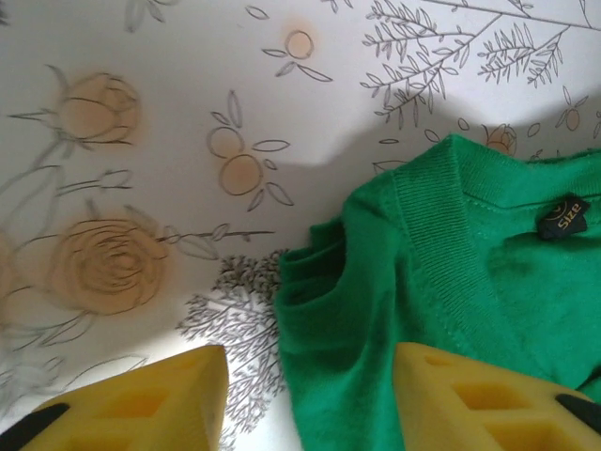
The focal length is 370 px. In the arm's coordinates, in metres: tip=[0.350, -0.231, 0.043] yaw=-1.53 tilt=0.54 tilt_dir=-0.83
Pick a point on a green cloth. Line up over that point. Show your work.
Green cloth: at (433, 257)
Going straight down, the gripper lands at: (294, 343)
Gap right in the image: about 0.036 m
Gap up in the image: about 0.024 m
Image right, in the arm's axes = (cos(yaw), sin(yaw)) = (cos(-1.53), sin(-1.53)) = (0.041, -0.999)
Image up, in the arm's axes = (-sin(yaw), cos(yaw)) = (0.999, 0.041)
Move = gap right * image right + gap up * image up = 0.036 * (0.041, -0.999) + 0.024 * (0.999, 0.041) = (0.025, -0.035) m
New position = tip + move = (0.350, -0.231) + (0.025, -0.035) = (0.375, -0.266) m
Length of the move = sqrt(0.025^2 + (-0.035)^2) = 0.043 m
Lined up before the move (within 0.02 m)? 0.043 >= 0.02, so no
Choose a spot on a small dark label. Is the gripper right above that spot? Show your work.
Small dark label: at (566, 221)
Going straight down, the gripper lands at: (294, 343)
Gap right in the image: about 0.101 m
Gap up in the image: about 0.030 m
Image right, in the arm's axes = (cos(yaw), sin(yaw)) = (cos(-1.53), sin(-1.53)) = (0.041, -0.999)
Image up, in the arm's axes = (-sin(yaw), cos(yaw)) = (0.999, 0.041)
Move = gap right * image right + gap up * image up = 0.101 * (0.041, -0.999) + 0.030 * (0.999, 0.041) = (0.034, -0.100) m
New position = tip + move = (0.350, -0.231) + (0.034, -0.100) = (0.384, -0.331) m
Length of the move = sqrt(0.034^2 + (-0.100)^2) = 0.106 m
Lined up (within 0.02 m)? 0.106 >= 0.02, so no
